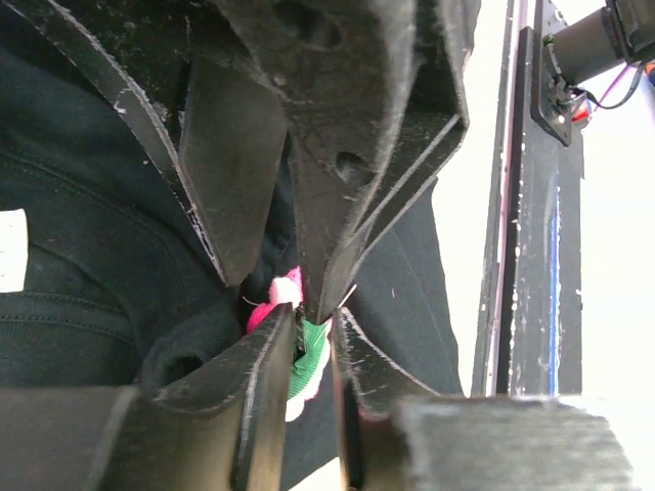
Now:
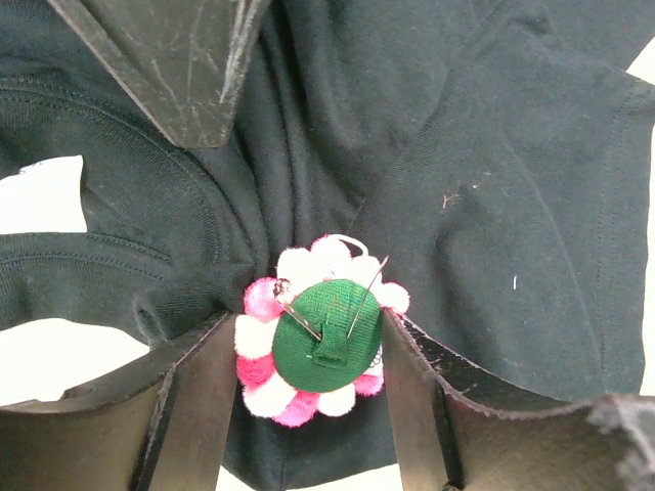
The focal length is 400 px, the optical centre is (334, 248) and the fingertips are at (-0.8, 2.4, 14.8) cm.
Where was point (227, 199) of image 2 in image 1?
[187, 246]
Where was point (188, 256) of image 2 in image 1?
[144, 305]
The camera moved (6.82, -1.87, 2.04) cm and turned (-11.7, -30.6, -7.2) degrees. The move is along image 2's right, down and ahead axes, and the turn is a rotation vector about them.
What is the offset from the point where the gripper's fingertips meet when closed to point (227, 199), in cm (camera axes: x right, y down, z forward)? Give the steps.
Match in image 1: (187, 246)
Lens distortion: small
With the camera's turn undone = (187, 246) rotated by (11.7, 30.6, 7.2) degrees = (414, 159)
Shift in x = 414 − 227 = 187 px
Pixels from centre = 414 − 334 = 80 px
Depth = (focal length × move right − pixels from centre × move ahead) / shift = (400 × 6.82 − 80 × 2.04) / 187 = (2728 − 163.2) / 187 = 2564.8 / 187 = 13.7 cm
Right of the camera = (x − centre x) × depth / focal length = (227 − 334) × 13.7 / 400 = -3.7 cm
Down from the camera = (y − centre y) × depth / focal length = (199 − 248) × 13.7 / 400 = -1.7 cm
From the fingertips = (right, down, depth) − fingertips = (-3.7, -1.7, 13.7) − (-0.8, 2.4, 14.8) = (-2.9, -4.1, -1.1) cm
Between the fingers? no
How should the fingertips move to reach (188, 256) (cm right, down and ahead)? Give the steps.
Match in image 1: (144, 305)
Lens distortion: small
With the camera's turn undone = (144, 305) rotated by (11.7, 30.6, 7.2) degrees = (371, 211)
Shift in x = 371 − 188 = 183 px
Pixels from centre = 371 − 334 = 37 px
Depth = (focal length × move right − pixels from centre × move ahead) / shift = (400 × 6.82 − 37 × 2.04) / 183 = (2728 − 75.48) / 183 = 2652.52 / 183 = 14.5 cm
Right of the camera = (x − centre x) × depth / focal length = (188 − 334) × 14.5 / 400 = -5.3 cm
Down from the camera = (y − centre y) × depth / focal length = (256 − 248) × 14.5 / 400 = 0.3 cm
From the fingertips = (right, down, depth) − fingertips = (-5.3, 0.3, 14.5) − (-0.8, 2.4, 14.8) = (-4.5, -2.1, -0.3) cm
Between the fingers? maybe
